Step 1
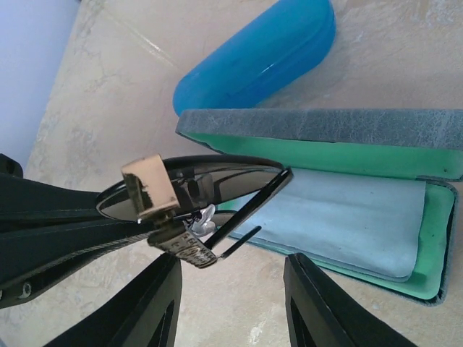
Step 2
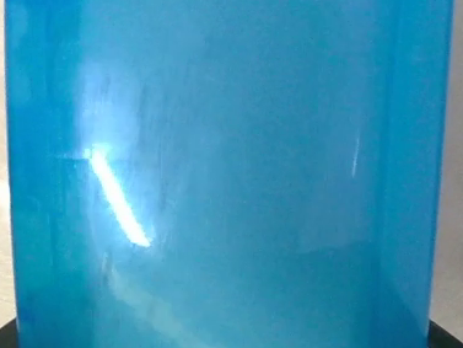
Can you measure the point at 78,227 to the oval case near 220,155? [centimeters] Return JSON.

{"result_cm": 2.2}

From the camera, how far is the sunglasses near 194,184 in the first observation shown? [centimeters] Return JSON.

{"result_cm": 7.4}

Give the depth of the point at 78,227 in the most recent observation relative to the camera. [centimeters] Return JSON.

{"result_cm": 6.5}

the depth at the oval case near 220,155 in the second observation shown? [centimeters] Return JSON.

{"result_cm": 6.5}

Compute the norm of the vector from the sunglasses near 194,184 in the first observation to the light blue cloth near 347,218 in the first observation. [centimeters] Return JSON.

{"result_cm": 14.7}

